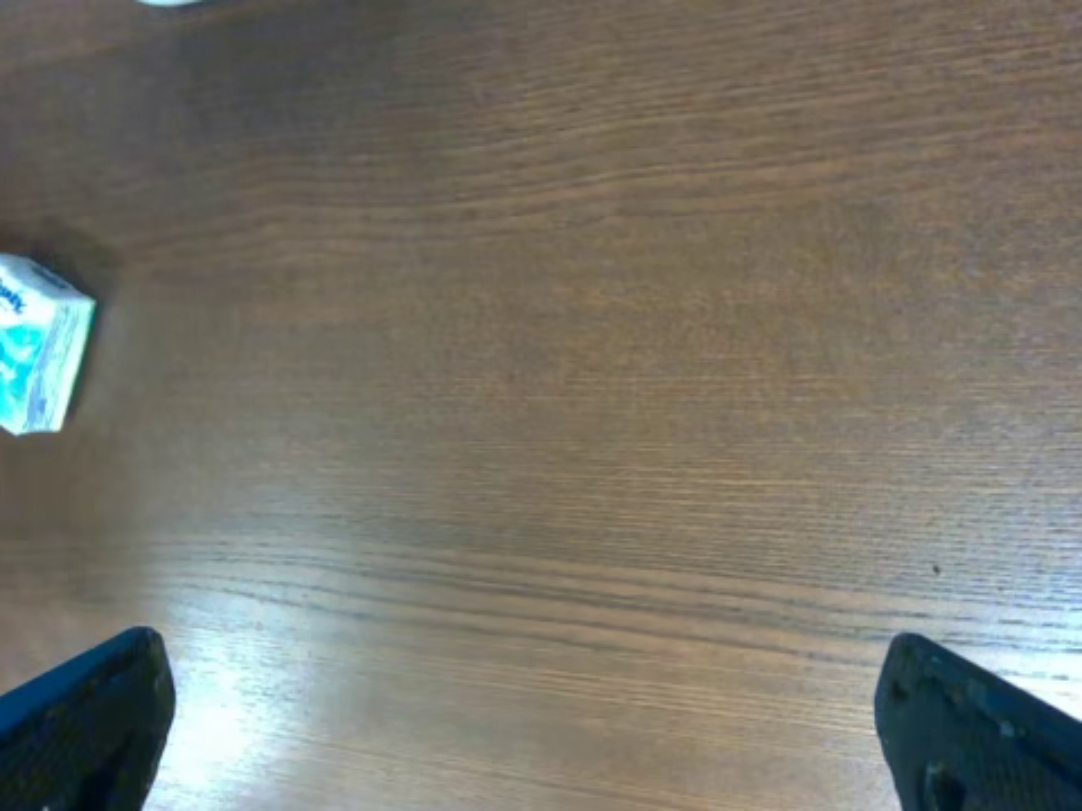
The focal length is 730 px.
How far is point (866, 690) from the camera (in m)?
0.27
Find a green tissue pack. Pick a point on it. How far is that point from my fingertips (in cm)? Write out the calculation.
Where the fingertips would meet: pixel (519, 671), depth ≈ 9.5 cm
Green tissue pack: pixel (19, 361), depth ≈ 34.5 cm
Forward = object depth - fingertip depth = 34.5 - 9.5 = 25.0 cm
Right of the fingertips ≈ -23.9 cm
Down from the fingertips ≈ -5.5 cm
Total distance = √(forward² + right² + down²) = √(25.0² + (-23.9)² + (-5.5)²) = 35.0 cm
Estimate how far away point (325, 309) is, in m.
0.32
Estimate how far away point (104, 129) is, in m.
0.35
